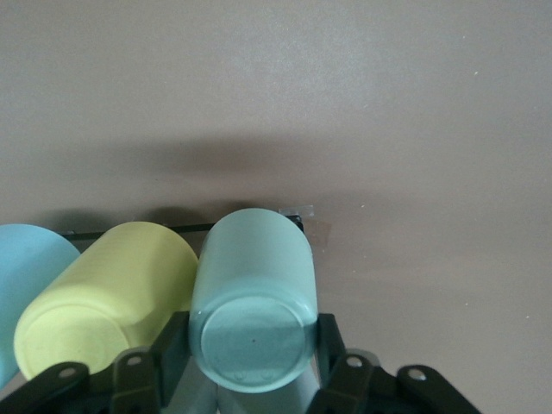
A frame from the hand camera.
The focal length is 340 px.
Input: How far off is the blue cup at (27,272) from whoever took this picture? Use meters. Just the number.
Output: 0.167
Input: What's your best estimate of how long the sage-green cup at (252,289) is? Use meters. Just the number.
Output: 0.098
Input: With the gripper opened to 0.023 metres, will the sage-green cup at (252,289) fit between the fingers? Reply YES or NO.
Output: NO
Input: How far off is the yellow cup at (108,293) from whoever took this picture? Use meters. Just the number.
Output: 0.142
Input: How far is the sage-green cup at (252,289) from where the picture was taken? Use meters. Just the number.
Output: 0.136
